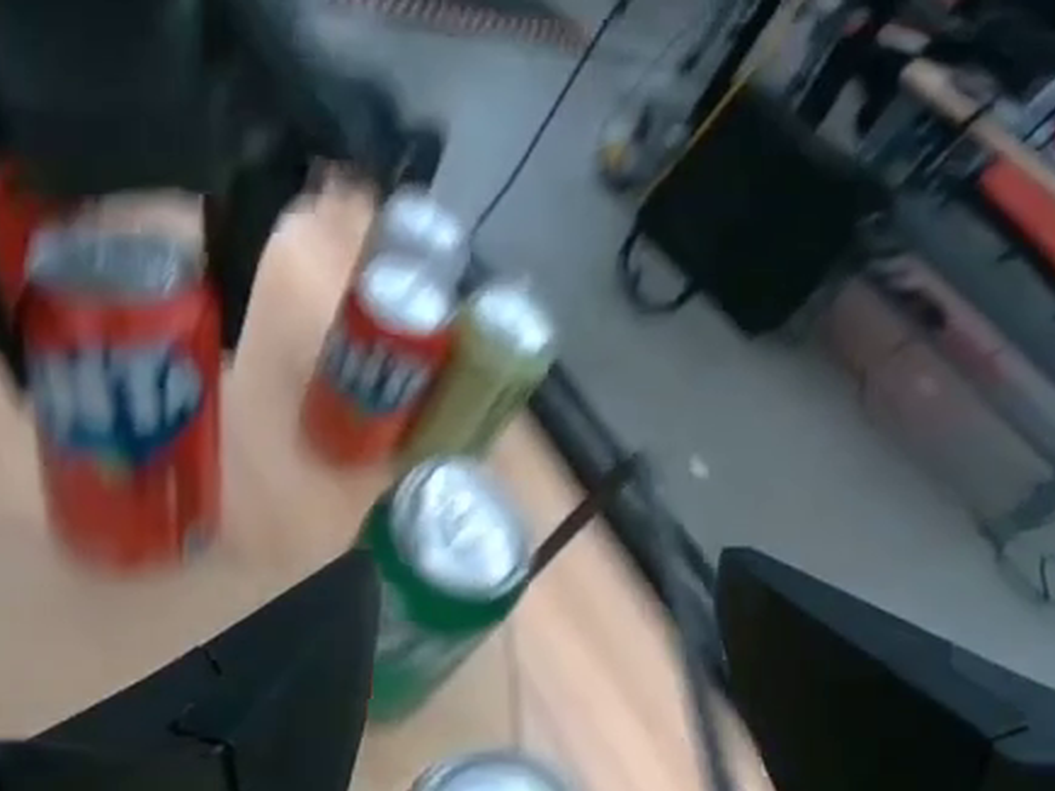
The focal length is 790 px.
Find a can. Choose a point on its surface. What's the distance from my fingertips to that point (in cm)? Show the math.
Where the fingertips would meet: pixel (561, 578), depth: about 10.9 cm
Can: pixel (120, 319), depth: about 24.9 cm
Ahead = object depth - fingertip depth = 24.9 - 10.9 = 14.0 cm
Right of the fingertips: about -12.6 cm
Down from the fingertips: about -5.8 cm
Straight-line distance = sqrt(ahead^2 + right^2 + down^2) = sqrt(14.0^2 + (-12.6)^2 + (-5.8)^2) = 19.7 cm
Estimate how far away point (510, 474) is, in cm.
55.2
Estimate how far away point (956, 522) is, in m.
2.343
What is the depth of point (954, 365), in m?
2.595
